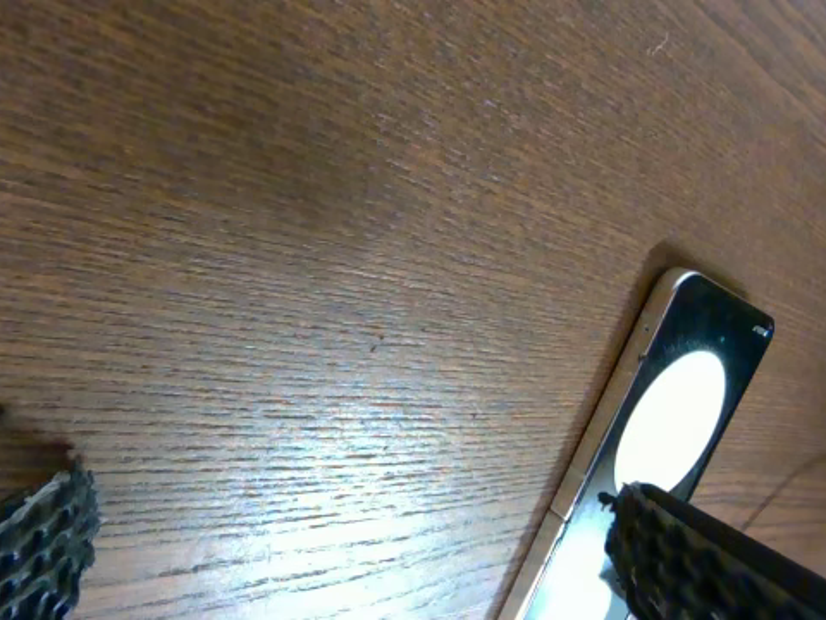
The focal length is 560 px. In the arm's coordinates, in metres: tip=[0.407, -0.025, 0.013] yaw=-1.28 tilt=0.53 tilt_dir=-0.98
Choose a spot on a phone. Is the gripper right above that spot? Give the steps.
Phone: pixel (701, 334)
Going straight down, the gripper lands at: (298, 439)
Offset right in the image ≈ 0.131 m
Offset up in the image ≈ 0.004 m
Image right, in the arm's axes = (cos(yaw), sin(yaw)) = (cos(-1.28), sin(-1.28)) = (0.287, -0.958)
Image up, in the arm's axes = (-sin(yaw), cos(yaw)) = (0.958, 0.287)
Move = offset right * image right + offset up * image up = 0.131 * (0.287, -0.958) + 0.004 * (0.958, 0.287) = (0.041, -0.124) m
New position = tip + move = (0.407, -0.025) + (0.041, -0.124) = (0.448, -0.149) m
Length of the move = sqrt(0.041^2 + (-0.124)^2) = 0.131 m
Lined up (within 0.02 m)? 0.131 >= 0.02, so no
